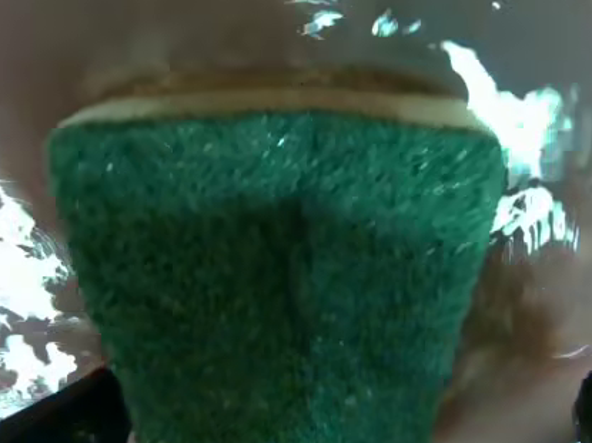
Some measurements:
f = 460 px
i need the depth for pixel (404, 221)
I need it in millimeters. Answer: 64mm
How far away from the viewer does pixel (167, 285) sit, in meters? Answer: 0.070m
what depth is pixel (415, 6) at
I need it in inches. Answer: 2.8in
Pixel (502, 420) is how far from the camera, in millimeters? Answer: 103mm
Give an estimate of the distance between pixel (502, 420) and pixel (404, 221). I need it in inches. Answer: 2.7in
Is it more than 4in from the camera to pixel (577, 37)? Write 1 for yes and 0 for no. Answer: 0
